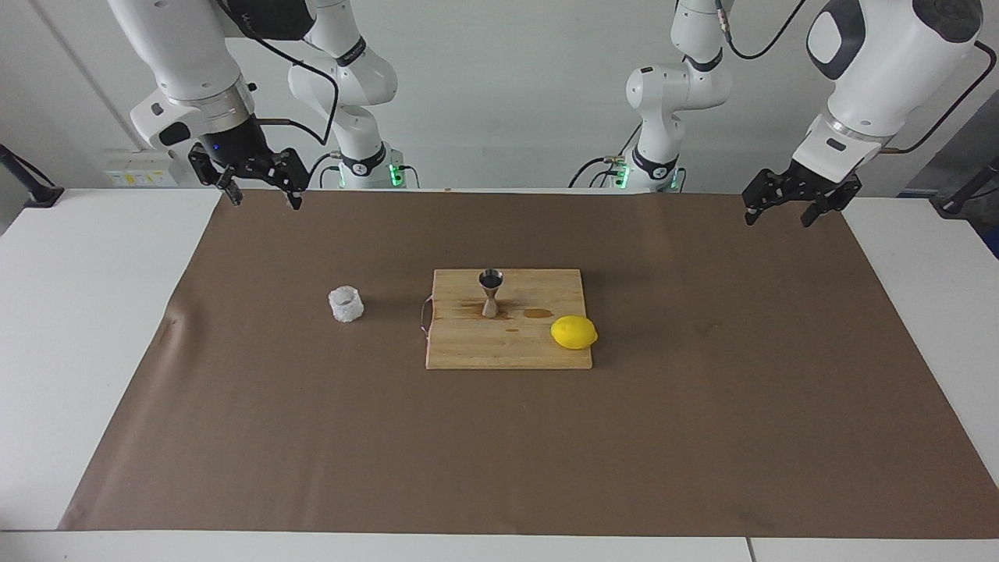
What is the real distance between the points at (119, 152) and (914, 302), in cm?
259.6
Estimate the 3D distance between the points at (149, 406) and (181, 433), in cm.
9.5
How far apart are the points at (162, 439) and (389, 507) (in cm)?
43.7
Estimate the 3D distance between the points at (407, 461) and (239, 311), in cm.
50.1
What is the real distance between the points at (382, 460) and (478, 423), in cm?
18.3
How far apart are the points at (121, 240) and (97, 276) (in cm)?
10.7
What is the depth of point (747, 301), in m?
1.053
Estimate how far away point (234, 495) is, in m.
0.812
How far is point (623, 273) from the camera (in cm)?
110.3
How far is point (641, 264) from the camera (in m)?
1.117
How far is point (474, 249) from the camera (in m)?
1.139
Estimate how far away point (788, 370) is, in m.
0.963
